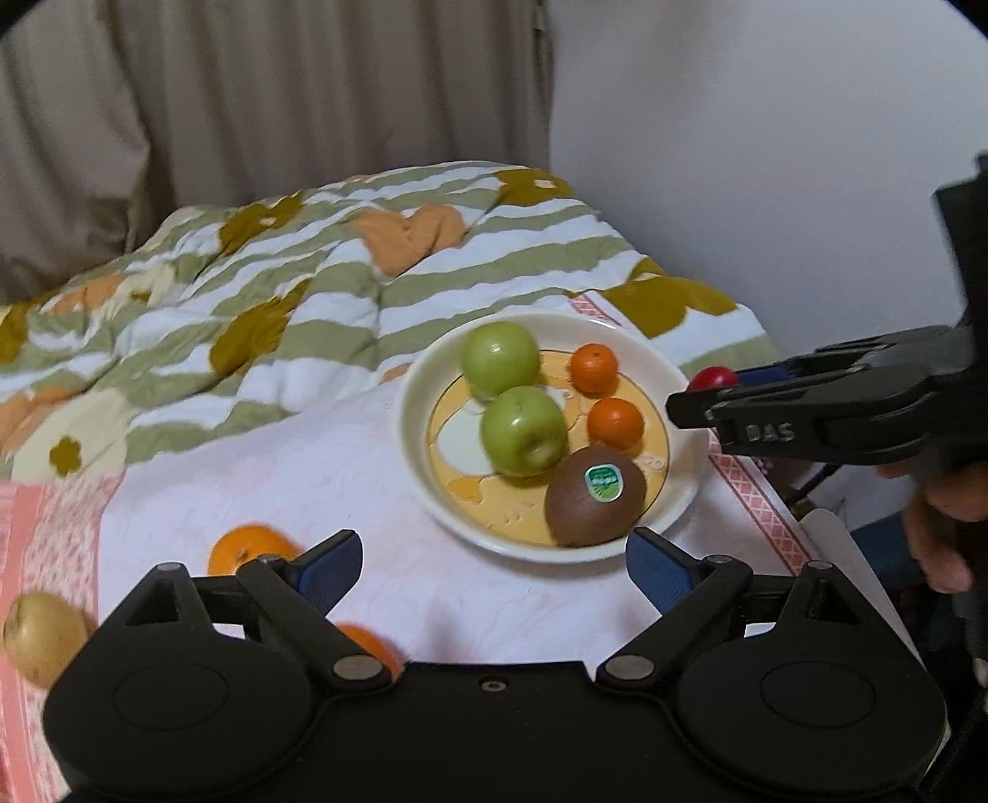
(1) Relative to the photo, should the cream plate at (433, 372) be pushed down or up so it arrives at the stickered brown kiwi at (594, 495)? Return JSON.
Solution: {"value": "down"}
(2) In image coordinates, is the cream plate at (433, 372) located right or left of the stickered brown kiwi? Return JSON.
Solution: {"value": "left"}
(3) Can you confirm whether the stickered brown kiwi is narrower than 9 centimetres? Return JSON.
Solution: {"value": true}
